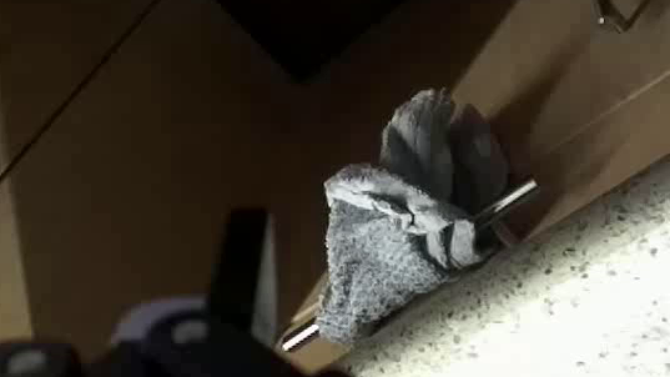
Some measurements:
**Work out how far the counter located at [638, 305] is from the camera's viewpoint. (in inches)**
17.1 in.

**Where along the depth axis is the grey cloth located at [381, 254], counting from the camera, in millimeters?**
Somewhere near 539 mm.

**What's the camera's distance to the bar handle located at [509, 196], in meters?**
It's 0.508 m away.

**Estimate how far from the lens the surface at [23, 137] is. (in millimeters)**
794 mm.

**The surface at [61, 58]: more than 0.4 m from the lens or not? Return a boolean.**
True

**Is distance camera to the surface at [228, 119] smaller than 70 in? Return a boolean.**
True

